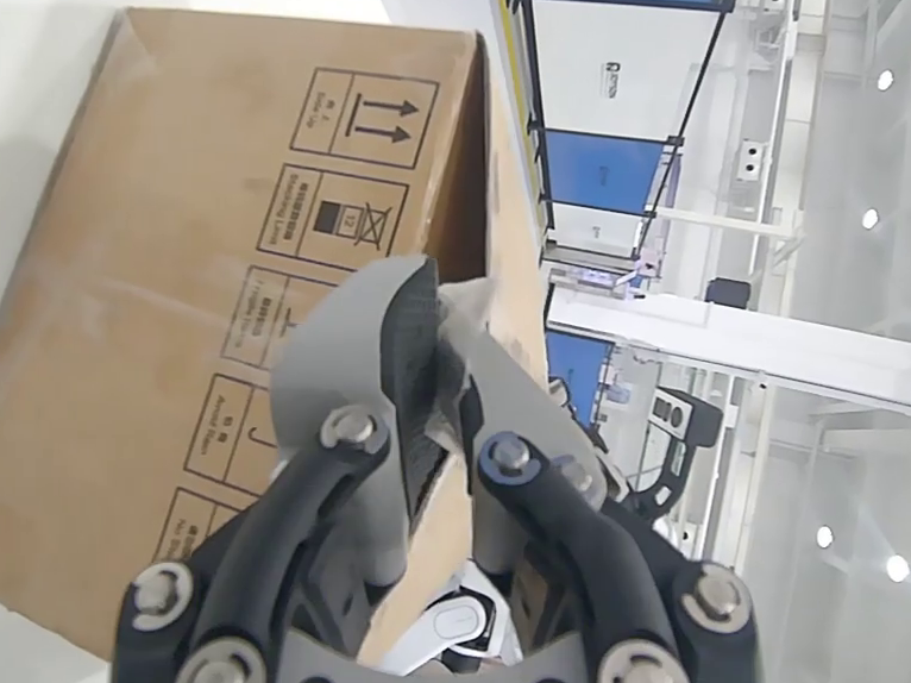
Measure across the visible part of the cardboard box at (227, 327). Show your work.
Actual span ≈ 22.8 cm
Edges: (99, 655), (347, 25)
Apparent span = √((347 − 99)² + (655 − 25)²) = 677 px
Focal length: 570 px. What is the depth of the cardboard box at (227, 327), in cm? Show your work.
Depth = focal length × actual span ÷ apparent span = 570 × 22.8 ÷ 677 = 19.2 cm
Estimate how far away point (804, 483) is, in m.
6.07
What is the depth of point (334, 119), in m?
0.20
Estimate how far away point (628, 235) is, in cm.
536.0
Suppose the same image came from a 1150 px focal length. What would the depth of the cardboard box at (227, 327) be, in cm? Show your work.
Depth = focal length × actual span ÷ apparent span = 1150 × 22.8 ÷ 677 = 38.7 cm
